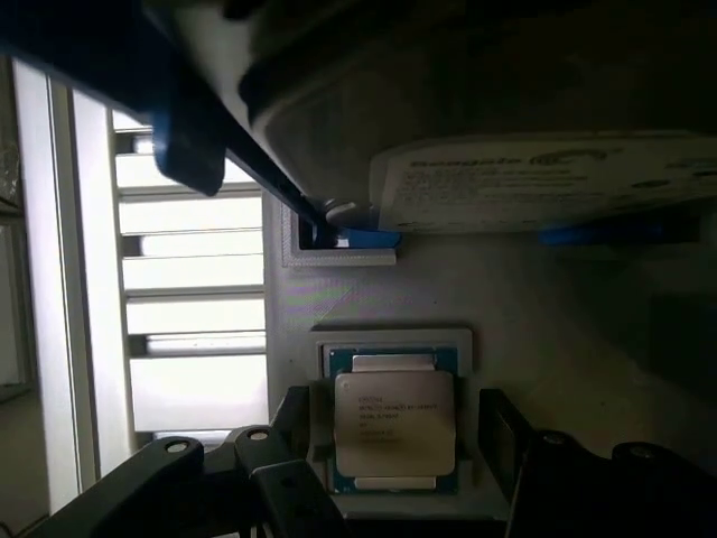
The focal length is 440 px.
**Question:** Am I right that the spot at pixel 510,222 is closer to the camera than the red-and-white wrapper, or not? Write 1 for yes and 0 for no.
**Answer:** Not visible.

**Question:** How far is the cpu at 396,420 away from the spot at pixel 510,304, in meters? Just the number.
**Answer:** 0.059

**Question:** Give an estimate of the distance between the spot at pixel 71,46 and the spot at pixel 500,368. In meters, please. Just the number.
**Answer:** 0.162

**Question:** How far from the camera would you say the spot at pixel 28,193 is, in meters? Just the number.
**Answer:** 0.170

